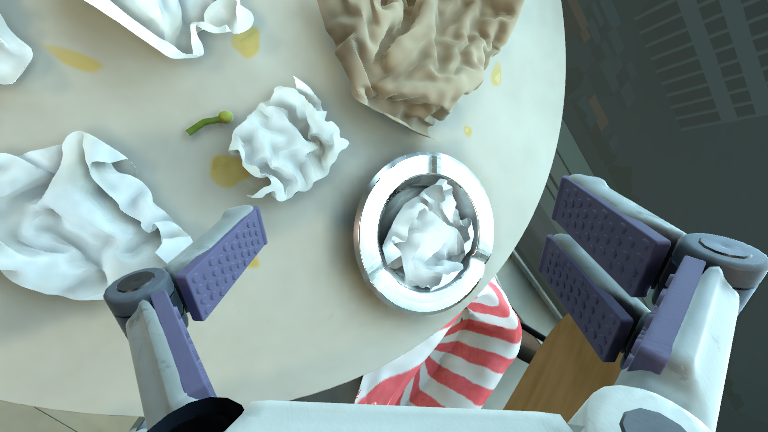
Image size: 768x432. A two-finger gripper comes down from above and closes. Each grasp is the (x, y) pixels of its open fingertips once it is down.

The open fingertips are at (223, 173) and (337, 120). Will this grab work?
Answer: Yes

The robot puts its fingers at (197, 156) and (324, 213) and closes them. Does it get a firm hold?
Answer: No

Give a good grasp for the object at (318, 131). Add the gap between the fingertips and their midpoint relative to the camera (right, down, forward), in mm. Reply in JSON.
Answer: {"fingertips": [[224, 112], [341, 177]], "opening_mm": 86, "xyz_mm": [-67, -48, 211]}

